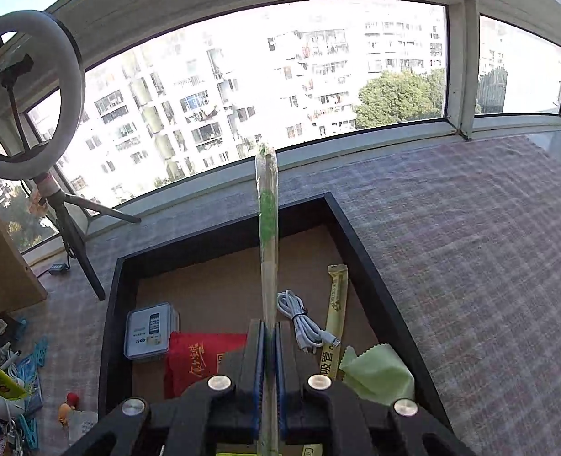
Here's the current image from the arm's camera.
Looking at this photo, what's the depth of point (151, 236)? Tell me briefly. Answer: The range from the camera to point (151, 236) is 46.2 cm.
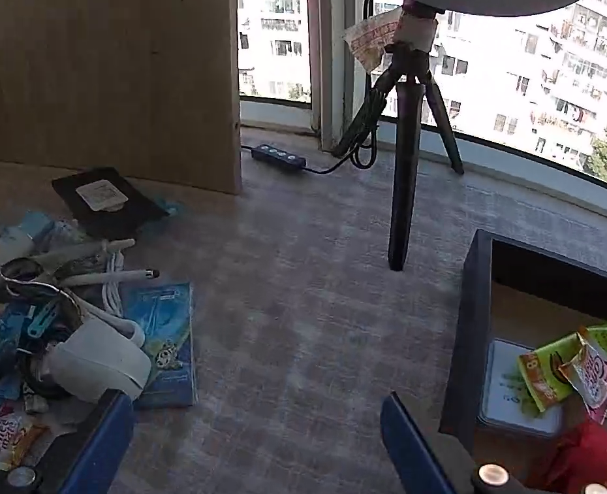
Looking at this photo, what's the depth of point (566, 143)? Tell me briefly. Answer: The range from the camera to point (566, 143) is 41.4 cm.
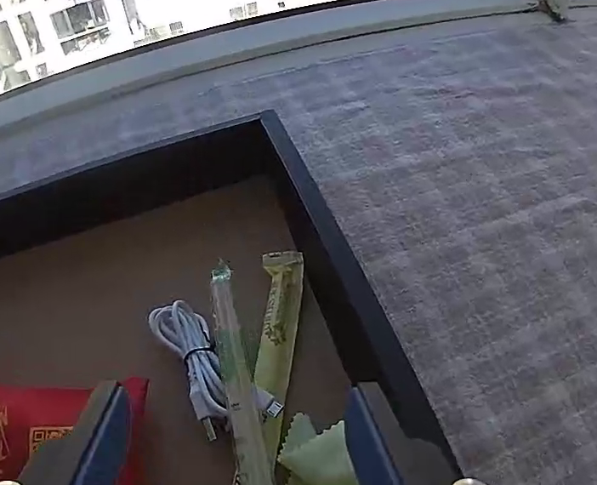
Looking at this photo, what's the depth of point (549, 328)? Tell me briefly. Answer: The range from the camera to point (549, 328) is 28.3 cm.
